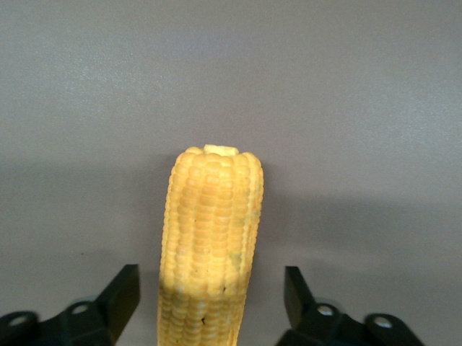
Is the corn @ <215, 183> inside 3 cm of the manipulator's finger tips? Nope
